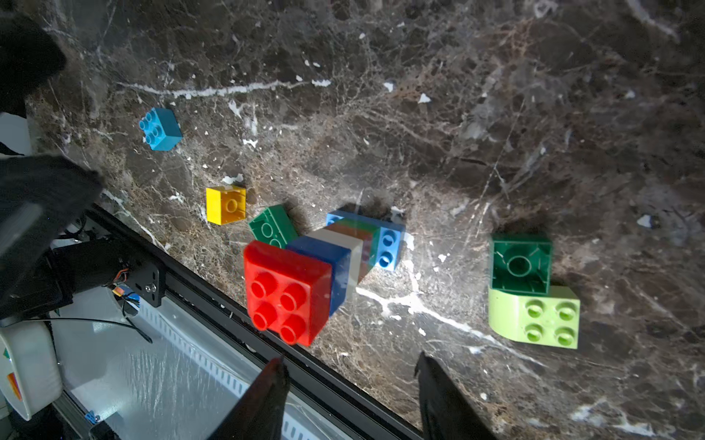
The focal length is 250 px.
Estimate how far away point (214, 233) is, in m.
0.295
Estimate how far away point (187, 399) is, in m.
0.395
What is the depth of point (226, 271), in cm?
30.1
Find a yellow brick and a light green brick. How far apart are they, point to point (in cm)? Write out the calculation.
Yellow brick: pixel (224, 197), depth ~ 24.4 cm
Light green brick: pixel (534, 319), depth ~ 16.1 cm
Gap across the image ~ 25.9 cm
Depth gap = 24.4 - 16.1 = 8.3 cm
Distance = sqrt(gap across the image**2 + depth gap**2) = sqrt(25.9**2 + 8.3**2) = 27.2 cm
